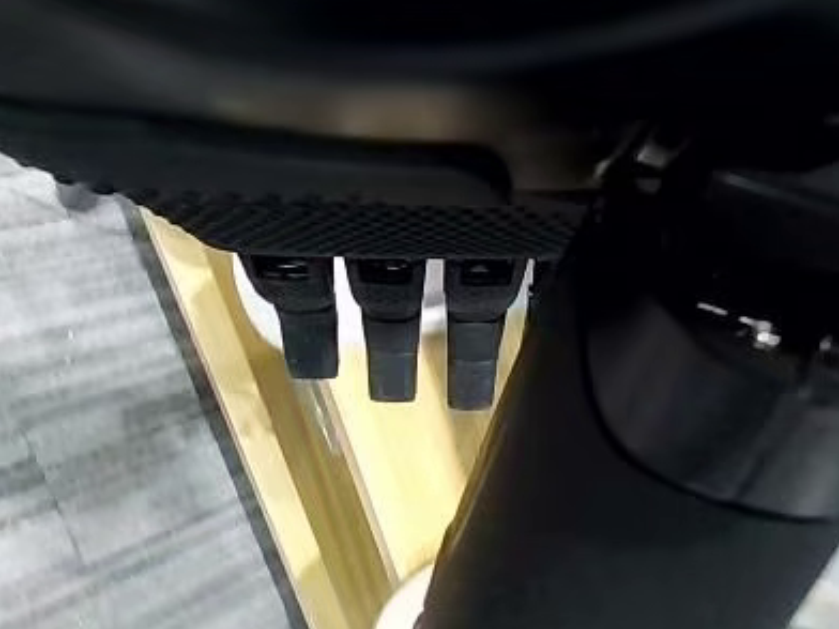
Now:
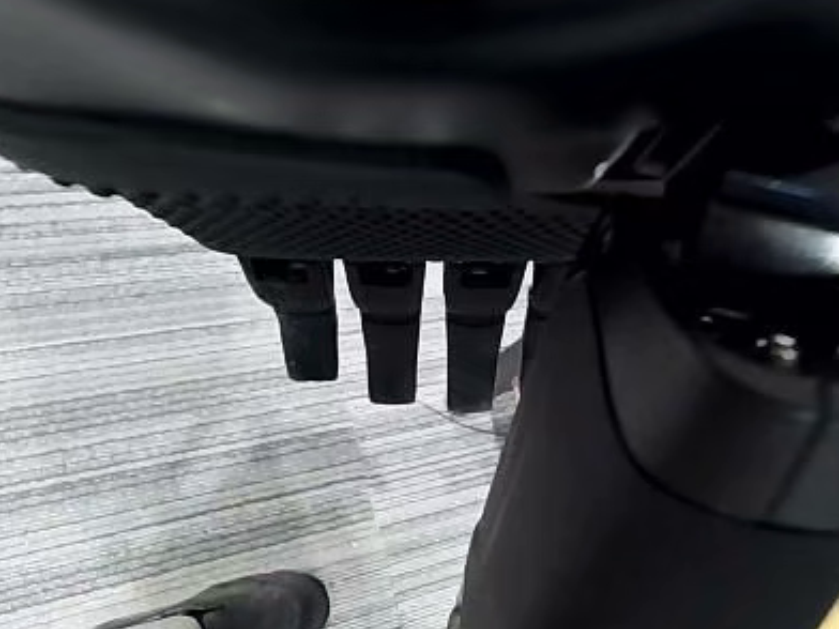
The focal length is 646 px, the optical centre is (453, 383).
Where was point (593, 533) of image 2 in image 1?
on the gripper
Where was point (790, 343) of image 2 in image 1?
on the gripper
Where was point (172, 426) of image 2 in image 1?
out of view
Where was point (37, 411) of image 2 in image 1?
out of view
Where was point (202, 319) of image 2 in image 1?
out of view
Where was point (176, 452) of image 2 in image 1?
out of view
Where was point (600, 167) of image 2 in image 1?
on the gripper
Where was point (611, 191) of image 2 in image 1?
on the gripper
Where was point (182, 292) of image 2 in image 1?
out of view
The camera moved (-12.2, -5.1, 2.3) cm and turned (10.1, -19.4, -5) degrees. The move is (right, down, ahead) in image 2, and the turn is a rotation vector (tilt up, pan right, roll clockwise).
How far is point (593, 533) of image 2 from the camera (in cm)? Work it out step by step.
Match in image 1: it moves with the camera, so can't triangulate
Depth ≈ 5.5 cm
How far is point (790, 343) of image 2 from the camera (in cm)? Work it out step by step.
Match in image 1: it moves with the camera, so can't triangulate
Depth ≈ 5.2 cm
